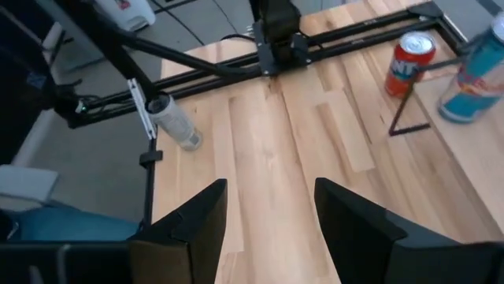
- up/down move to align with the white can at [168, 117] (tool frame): 6.8 cm down
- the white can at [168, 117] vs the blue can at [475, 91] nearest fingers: the blue can
